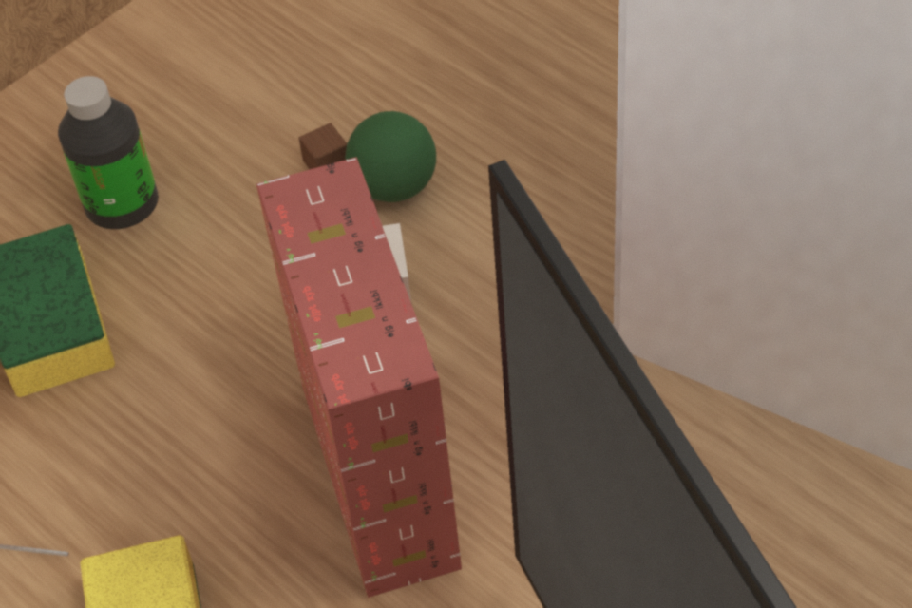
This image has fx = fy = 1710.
Prompt: Does the camera see the box at (364, 374) from a shorter distance than the sponge at (48, 313)?
Response: Yep

Prompt: camera to point (705, 503) distance pls
Give it in m.
Response: 0.623 m

Prompt: Camera distance of point (408, 79) (m)?
Response: 1.348 m

